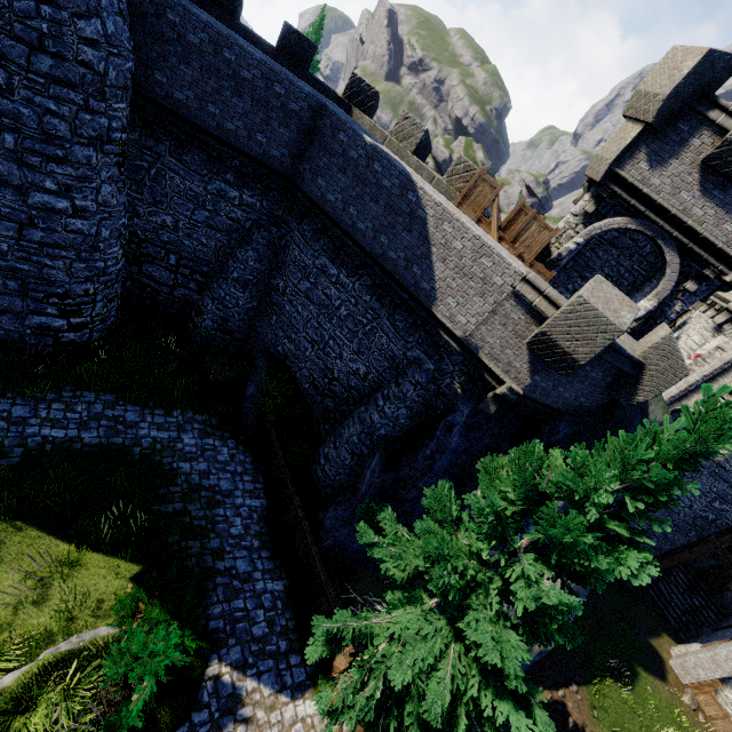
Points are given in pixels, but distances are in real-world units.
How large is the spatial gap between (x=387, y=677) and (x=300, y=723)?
271cm

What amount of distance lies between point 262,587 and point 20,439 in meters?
7.91

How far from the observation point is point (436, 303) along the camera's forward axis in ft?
37.2

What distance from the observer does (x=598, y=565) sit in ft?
18.0

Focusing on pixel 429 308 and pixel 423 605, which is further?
pixel 429 308

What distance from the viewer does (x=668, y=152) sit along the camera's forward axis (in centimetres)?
1081

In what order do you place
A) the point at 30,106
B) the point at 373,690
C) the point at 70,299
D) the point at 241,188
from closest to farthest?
the point at 373,690, the point at 30,106, the point at 70,299, the point at 241,188

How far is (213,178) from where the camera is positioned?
13.1 metres

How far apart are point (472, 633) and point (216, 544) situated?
7320 millimetres

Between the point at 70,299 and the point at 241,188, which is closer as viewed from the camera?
the point at 70,299

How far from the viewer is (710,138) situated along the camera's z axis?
10.3m

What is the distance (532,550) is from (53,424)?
13348mm

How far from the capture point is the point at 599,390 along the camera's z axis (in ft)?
36.8

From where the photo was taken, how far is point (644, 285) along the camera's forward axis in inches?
593

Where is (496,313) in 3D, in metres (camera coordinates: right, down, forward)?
(3.76, -1.49, 10.50)

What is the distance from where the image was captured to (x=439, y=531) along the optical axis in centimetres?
781

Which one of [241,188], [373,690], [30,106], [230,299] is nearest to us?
[373,690]

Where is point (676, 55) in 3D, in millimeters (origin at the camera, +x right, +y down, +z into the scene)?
(8703, -8703, 10258)

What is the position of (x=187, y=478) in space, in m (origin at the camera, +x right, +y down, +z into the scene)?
(-5.74, 3.61, 11.74)

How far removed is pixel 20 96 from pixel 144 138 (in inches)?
149

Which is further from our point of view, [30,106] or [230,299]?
[230,299]

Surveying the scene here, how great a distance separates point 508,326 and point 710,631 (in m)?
24.4

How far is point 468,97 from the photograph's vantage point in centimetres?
7569
